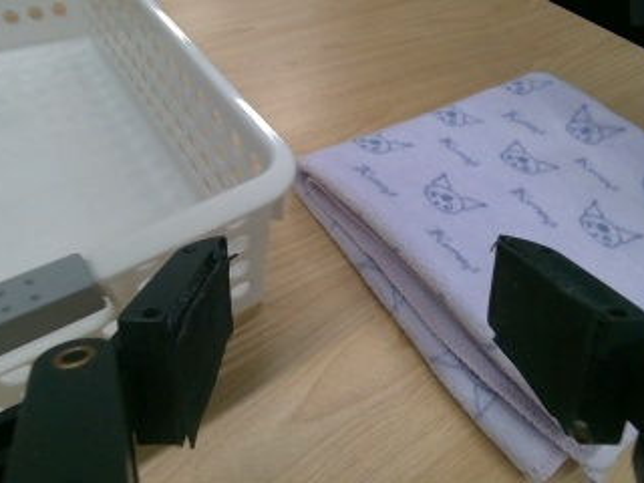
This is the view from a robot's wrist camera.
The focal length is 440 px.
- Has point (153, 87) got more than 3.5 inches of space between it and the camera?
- Yes.
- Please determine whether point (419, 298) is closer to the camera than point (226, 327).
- No.
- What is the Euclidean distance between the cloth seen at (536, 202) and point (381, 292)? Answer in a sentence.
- From the cloth seen at (536, 202) to point (381, 292) it is 3.6 inches.
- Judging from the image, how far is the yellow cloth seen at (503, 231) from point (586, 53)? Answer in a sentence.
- I don't see any yellow cloth in this image.
